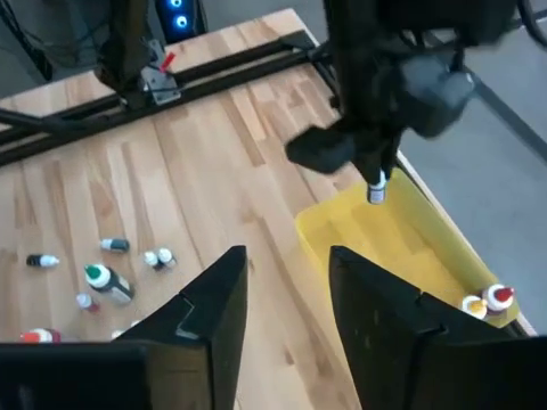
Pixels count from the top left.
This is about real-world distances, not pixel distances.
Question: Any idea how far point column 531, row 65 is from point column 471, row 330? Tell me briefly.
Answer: Around 240 centimeters.

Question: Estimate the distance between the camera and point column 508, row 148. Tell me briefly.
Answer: 169 centimeters, roughly.

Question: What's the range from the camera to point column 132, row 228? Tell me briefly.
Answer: Estimated at 61 centimeters.

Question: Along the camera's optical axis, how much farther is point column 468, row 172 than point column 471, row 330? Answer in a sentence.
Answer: Point column 468, row 172 is farther by 157 centimeters.

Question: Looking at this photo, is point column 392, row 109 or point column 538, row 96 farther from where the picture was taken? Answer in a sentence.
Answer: Point column 538, row 96 is deeper.

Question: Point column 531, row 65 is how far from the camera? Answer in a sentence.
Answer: I'd estimate 194 centimeters.

